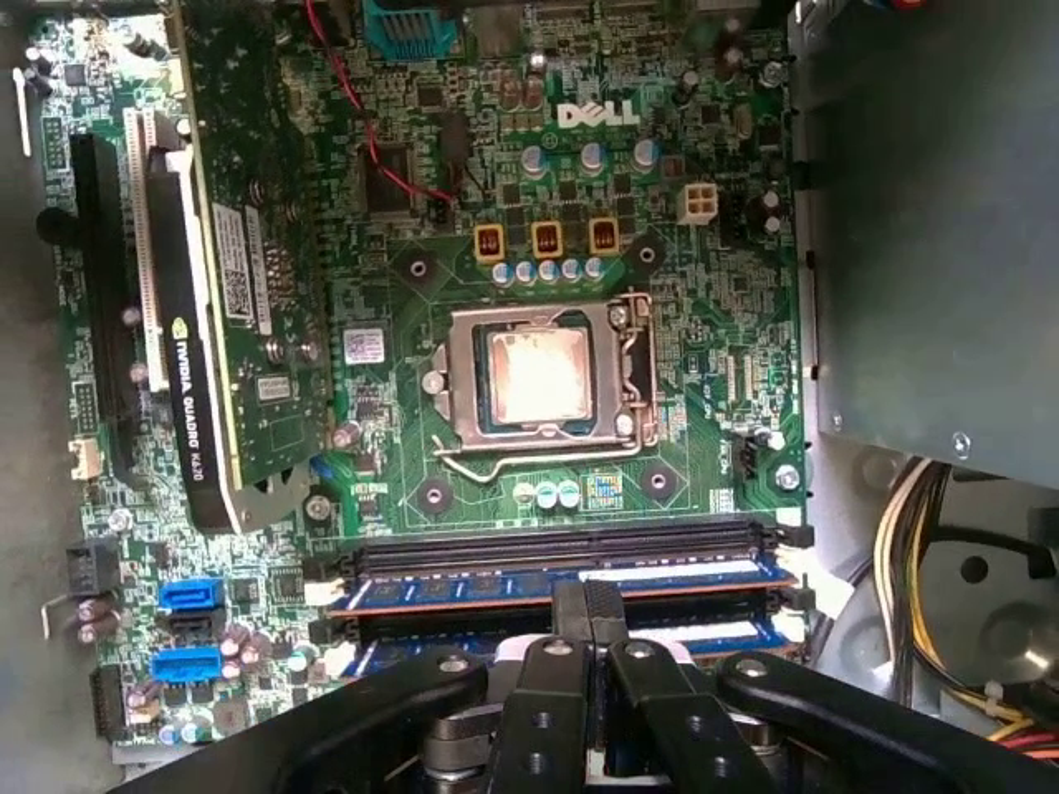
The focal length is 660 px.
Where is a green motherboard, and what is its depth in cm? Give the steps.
Pixel: (553, 348)
Opposite edges: (66, 351), (794, 276)
Span in the image = √((794 - 66)² + (351 - 276)²) = 732 px
Real span ≈ 24.3 cm
Depth = focal length · real span / span in the image = 660 · 24.3 / 732 = 21.9 cm
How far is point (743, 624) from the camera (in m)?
0.203
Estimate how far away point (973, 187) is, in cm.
14.3
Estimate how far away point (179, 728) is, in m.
0.223
